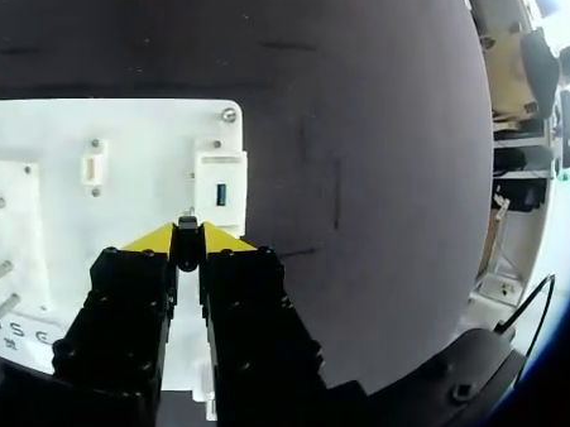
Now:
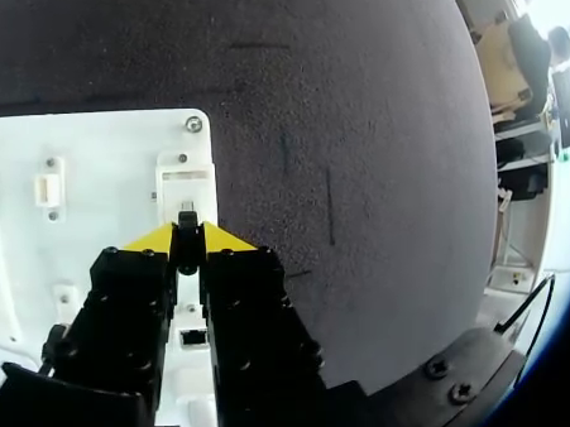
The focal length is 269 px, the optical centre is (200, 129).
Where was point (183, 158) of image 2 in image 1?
[218, 144]
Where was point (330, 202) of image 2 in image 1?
[340, 190]
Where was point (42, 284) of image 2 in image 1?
[79, 257]
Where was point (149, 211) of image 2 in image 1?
[187, 190]
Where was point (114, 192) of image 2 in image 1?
[154, 172]
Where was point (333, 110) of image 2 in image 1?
[348, 108]
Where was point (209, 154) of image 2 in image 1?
[240, 142]
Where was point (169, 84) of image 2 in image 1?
[207, 76]
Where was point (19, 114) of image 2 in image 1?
[61, 97]
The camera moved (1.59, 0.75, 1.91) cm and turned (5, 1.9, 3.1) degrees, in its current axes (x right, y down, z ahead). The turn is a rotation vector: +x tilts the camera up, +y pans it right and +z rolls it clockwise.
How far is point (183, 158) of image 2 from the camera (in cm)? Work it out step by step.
Same point in image 1: (218, 144)
Lens distortion: small
Corrected for the turn = (218, 144) rotated by (-5, -1.9, -3.1) degrees = (211, 167)
Parallax in x = 211 - 183 = 28 px
Pixels from centre = 211 - 200 = 11 px
Depth = (focal length × move right - pixels from centre × move ahead) / parallax = (269 × 1.59 - 11 × 1.91) / 28 = (427.71 - 21.01) / 28 = 406.7 / 28 = 14.5 cm
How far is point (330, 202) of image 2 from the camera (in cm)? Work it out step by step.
Same point in image 1: (340, 190)
Lens distortion: too large to triangulate
Estimated depth ≈ 16.3 cm
